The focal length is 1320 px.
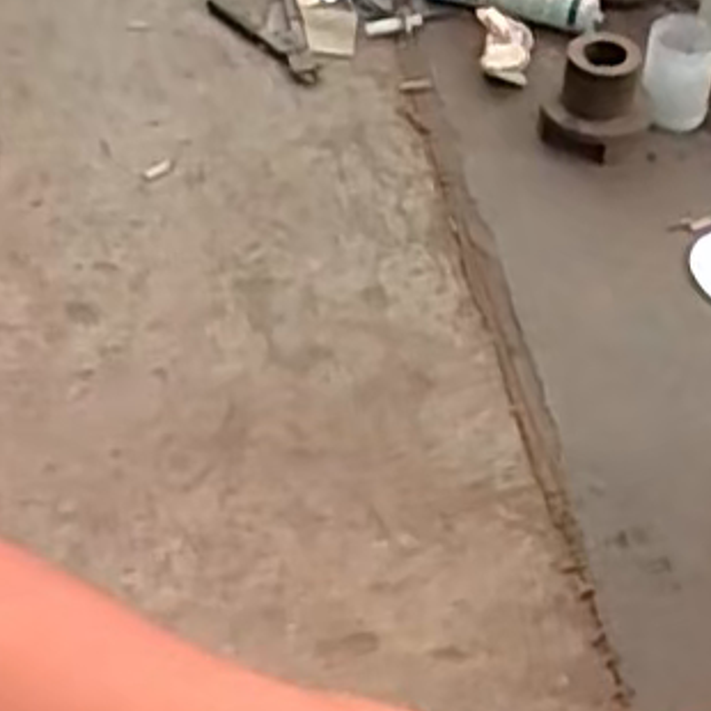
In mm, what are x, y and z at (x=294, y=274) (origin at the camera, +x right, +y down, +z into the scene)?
(-59, -80, 1306)

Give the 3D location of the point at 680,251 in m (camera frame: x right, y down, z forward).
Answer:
(0.330, -0.107, 1.323)

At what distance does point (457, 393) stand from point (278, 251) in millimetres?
242

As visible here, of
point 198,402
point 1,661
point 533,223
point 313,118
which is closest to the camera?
point 1,661

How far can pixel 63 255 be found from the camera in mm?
1329

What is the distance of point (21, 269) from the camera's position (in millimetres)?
1301

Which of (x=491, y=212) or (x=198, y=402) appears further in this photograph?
(x=491, y=212)

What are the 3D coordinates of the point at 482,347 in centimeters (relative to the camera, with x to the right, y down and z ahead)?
(12.1, -0.8, 124.6)

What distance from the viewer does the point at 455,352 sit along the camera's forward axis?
1.25 meters

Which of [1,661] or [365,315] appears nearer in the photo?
[1,661]

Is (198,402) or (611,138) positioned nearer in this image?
(198,402)

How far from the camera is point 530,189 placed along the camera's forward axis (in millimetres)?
1371

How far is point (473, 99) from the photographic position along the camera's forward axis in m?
1.47

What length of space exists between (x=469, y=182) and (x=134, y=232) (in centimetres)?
34.9

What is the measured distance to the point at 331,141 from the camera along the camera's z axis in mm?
1437

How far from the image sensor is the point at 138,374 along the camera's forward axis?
124.2cm

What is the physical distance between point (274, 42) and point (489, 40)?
24.8 centimetres

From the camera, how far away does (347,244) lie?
1331mm

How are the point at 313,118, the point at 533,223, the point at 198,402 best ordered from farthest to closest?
the point at 313,118 → the point at 533,223 → the point at 198,402

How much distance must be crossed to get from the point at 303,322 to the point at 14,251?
0.29 meters

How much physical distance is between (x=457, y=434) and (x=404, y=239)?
9.96 inches

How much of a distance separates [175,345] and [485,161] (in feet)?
1.31

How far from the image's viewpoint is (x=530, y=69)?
57.51 inches
